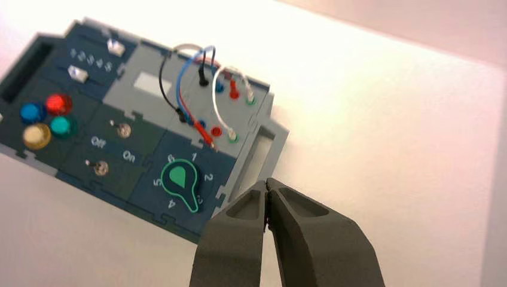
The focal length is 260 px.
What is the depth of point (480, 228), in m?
0.368
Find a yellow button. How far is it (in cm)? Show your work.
Location: (37, 133)
Edges: (33, 124), (40, 148)
Size in pixels = √((40 − 33)² + (148 − 124)²) = 25 px
Actual size ≈ 3.1 cm
Depth = focal length × actual size ÷ size in pixels = 260 × 3.1 ÷ 25 = 32.2 cm
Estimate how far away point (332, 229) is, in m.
0.079
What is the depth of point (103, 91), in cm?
34.0
